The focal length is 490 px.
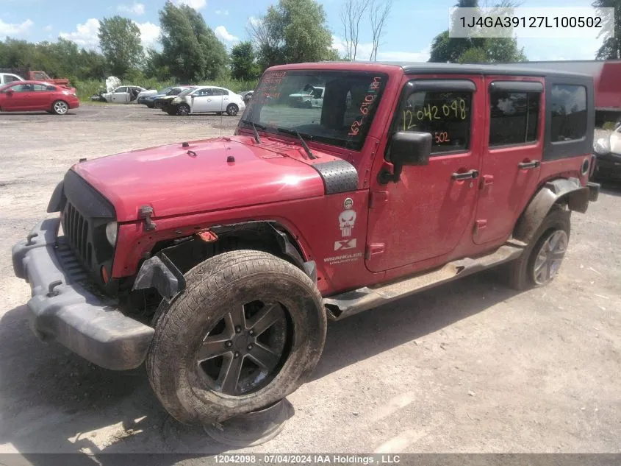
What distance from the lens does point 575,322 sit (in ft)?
13.8

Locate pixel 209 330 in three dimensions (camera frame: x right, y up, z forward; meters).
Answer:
(-0.51, -0.50, 2.49)

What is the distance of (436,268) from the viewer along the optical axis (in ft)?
12.6

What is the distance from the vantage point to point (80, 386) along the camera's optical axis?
10.0 feet

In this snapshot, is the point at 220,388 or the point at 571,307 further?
the point at 571,307

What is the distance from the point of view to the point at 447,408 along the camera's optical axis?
10.1 ft

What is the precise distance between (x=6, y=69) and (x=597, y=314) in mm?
42106

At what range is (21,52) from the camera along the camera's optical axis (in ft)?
222

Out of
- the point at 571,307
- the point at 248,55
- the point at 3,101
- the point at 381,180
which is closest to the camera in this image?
the point at 381,180

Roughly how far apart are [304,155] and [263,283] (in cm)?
103

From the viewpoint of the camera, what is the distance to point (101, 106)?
31.5m

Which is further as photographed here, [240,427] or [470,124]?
[470,124]

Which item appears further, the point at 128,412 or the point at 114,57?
the point at 114,57

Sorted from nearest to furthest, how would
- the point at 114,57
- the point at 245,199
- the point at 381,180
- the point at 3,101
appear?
1. the point at 245,199
2. the point at 381,180
3. the point at 3,101
4. the point at 114,57

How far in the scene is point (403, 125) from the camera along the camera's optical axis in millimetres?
3219

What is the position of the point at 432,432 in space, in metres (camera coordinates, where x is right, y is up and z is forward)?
(0.71, -1.16, 2.86)

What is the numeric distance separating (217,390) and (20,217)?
4795 mm

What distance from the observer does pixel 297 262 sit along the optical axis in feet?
9.54

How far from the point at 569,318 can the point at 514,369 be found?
114cm

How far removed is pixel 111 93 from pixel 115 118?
56.5 ft

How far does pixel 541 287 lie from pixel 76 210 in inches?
168

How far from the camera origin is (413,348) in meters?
3.74

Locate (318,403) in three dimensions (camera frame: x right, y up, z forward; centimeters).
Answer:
(5, -107, 305)
